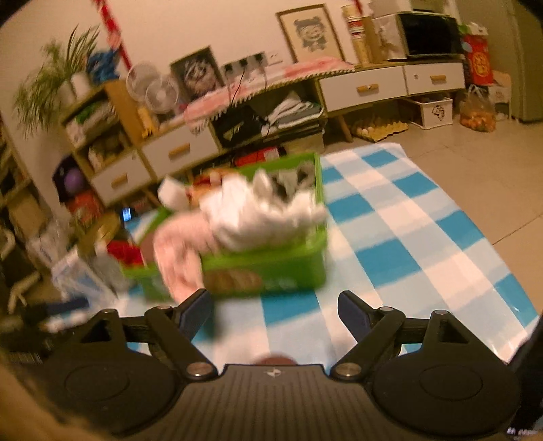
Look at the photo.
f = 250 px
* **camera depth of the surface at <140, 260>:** 272 mm.
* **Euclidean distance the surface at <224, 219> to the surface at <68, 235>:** 1815 mm.
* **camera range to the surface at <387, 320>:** 82 mm.
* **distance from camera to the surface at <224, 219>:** 204 mm.
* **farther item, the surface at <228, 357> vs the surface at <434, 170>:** The surface at <434, 170>.
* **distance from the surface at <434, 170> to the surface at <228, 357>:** 1002 mm.
